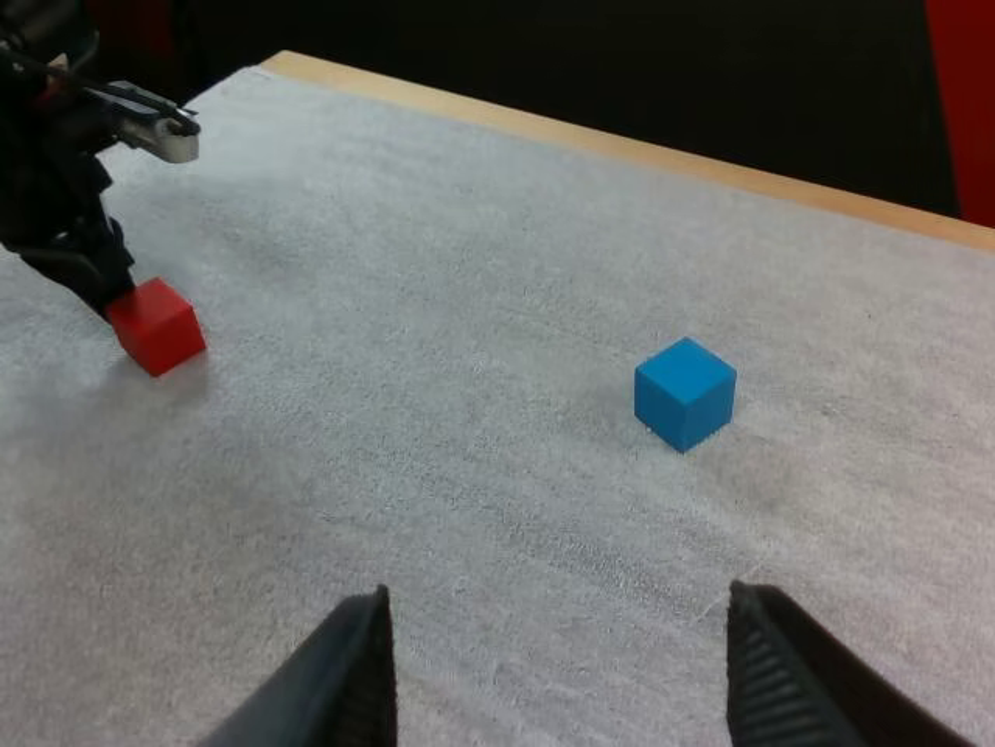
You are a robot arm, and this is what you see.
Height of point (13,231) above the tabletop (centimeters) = 11.0
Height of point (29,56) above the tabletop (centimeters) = 20.1
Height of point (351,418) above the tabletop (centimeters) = 0.0
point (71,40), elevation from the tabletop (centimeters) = 19.7
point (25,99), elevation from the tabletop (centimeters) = 17.9
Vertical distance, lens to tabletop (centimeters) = 40.3
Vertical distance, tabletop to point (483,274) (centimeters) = 0.0
